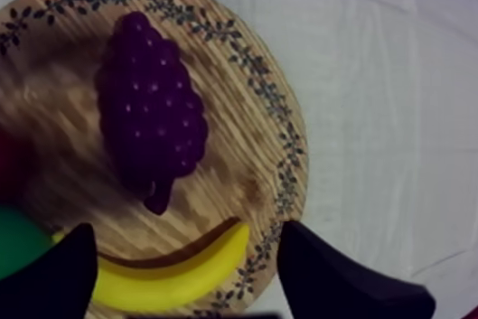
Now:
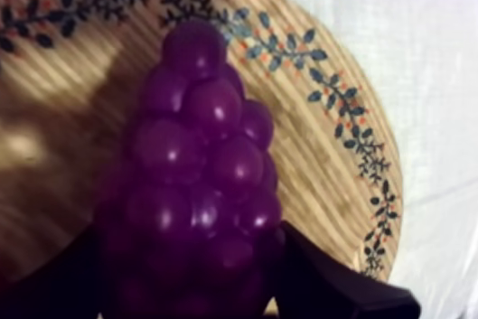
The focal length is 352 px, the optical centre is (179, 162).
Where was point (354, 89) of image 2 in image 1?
[261, 57]
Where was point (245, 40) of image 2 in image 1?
[191, 22]
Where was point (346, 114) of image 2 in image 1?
[255, 72]
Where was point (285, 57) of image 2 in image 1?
[214, 34]
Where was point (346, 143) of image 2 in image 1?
[256, 90]
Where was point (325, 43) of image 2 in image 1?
[241, 28]
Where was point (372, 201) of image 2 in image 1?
[280, 136]
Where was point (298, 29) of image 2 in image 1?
[223, 19]
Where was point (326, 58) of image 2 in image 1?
[241, 36]
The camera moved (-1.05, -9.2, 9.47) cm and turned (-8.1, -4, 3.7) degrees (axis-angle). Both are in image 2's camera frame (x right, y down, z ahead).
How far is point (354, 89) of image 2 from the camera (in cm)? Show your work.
In image 1: (261, 57)
Lens distortion: too large to triangulate
Depth ≈ 16.0 cm
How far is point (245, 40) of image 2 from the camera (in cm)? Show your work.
In image 1: (191, 22)
Lens distortion: too large to triangulate
Depth ≈ 14.5 cm
